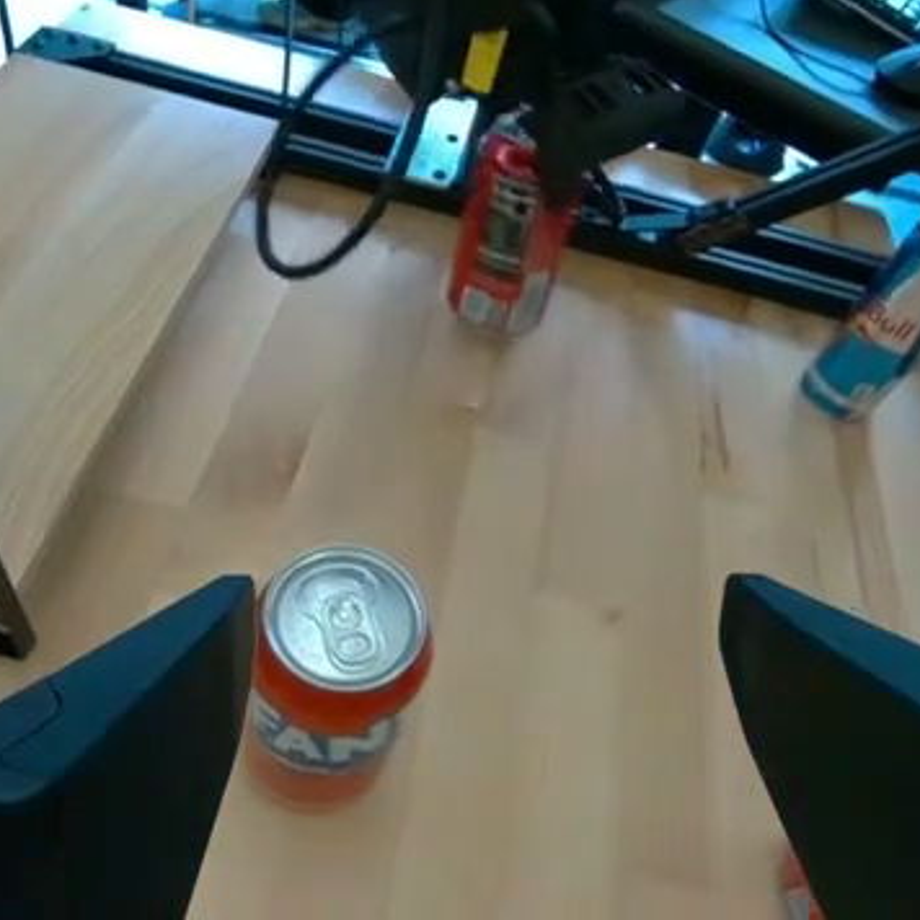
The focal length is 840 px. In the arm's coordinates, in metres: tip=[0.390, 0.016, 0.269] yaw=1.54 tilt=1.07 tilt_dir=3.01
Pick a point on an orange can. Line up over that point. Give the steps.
Orange can: at (339, 668)
Where the gripper would land: below the picture
Offset right in the picture: about -0.003 m
Offset up in the picture: about 0.068 m
Picture right, in the arm's axes = (cos(yaw), sin(yaw)) = (cos(1.54), sin(1.54)) = (0.031, 1.000)
Picture up, in the arm's axes = (-sin(yaw), cos(yaw)) = (-1.000, 0.031)
Move = offset right * picture right + offset up * picture up = -0.003 * (0.031, 1.000) + 0.068 * (-1.000, 0.031) = (-0.068, -0.001) m
Target = tip + move = (0.390, 0.016) + (-0.068, -0.001) = (0.322, 0.015) m
Distance to move = sqrt((-0.068)^2 + (-0.001)^2) = 0.068 m
Lined up before the move (within 0.02 m)? 0.068 >= 0.02, so no
